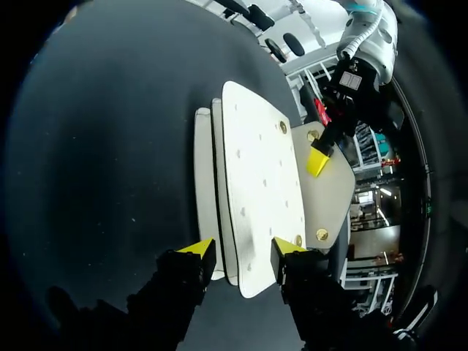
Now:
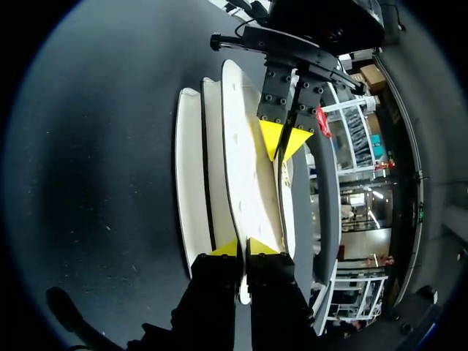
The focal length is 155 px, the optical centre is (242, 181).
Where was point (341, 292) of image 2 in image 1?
[352, 291]
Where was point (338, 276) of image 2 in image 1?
[348, 275]
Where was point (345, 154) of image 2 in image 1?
[351, 153]
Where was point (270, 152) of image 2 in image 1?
moved
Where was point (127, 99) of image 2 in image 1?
[146, 110]
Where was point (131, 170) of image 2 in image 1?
[154, 171]
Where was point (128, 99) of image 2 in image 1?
[147, 110]
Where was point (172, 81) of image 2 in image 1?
[183, 96]
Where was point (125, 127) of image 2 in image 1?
[146, 134]
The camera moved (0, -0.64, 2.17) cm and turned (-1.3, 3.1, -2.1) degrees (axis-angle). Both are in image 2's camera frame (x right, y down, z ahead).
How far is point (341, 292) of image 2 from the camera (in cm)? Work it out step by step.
In image 1: (352, 291)
Lens distortion: too large to triangulate
Depth ≈ 208.0 cm
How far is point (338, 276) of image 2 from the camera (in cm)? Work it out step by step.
In image 1: (348, 275)
Lens distortion: too large to triangulate
Depth ≈ 199.7 cm
